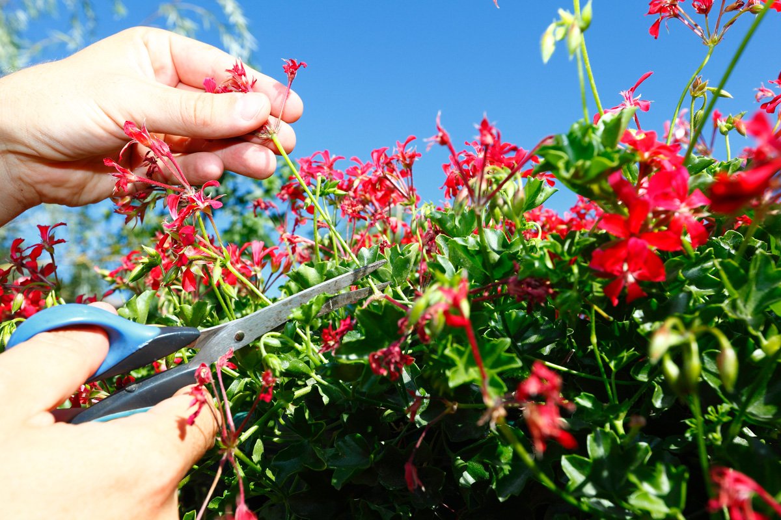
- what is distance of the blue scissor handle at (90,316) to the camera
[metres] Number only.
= 0.361
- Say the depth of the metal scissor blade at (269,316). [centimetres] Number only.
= 39.4
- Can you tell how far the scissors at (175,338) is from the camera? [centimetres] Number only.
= 39.0
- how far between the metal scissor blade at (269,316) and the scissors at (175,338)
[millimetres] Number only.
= 51
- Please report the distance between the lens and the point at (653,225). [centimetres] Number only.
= 27.7
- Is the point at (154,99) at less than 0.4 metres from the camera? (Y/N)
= N
